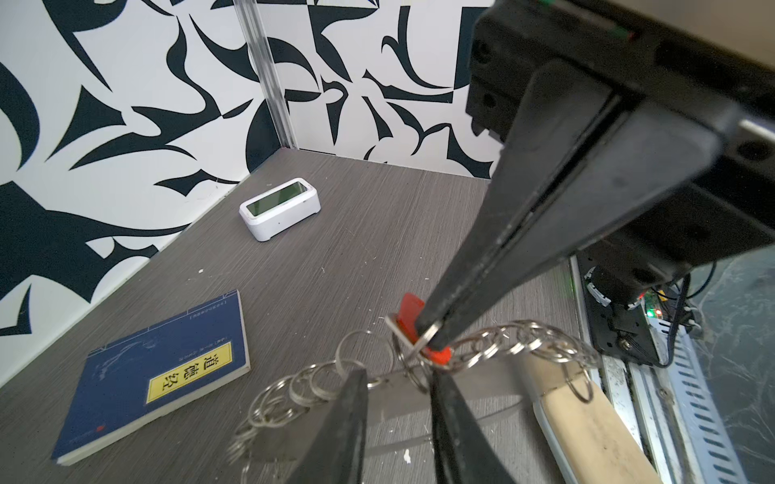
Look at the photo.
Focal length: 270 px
Operator: If the white digital clock were put where the blue book is and the blue book where the white digital clock is, would the blue book be moving away from the camera?
Robot: yes
Operator: If depth is the z coordinate along the optical axis, pointing away from the lens, is the depth of the blue book higher than that of the white digital clock?
Robot: no
Operator: Seen from the camera, does reaching the white digital clock from its left put the hand between the blue book and the white digital clock?
Robot: yes
Operator: A horizontal line sweeps up the photo from the bottom edge. Which of the white digital clock or the blue book does it touch first?
Robot: the blue book
Operator: To widen the gap between the white digital clock and the blue book by moving only the blue book, should it be shoved left or right in the image?
Robot: left
Operator: In a Cartesian frame with y pointing up over the image, would subtracting the y of the blue book from the y of the white digital clock give a negative or positive number?
Robot: positive
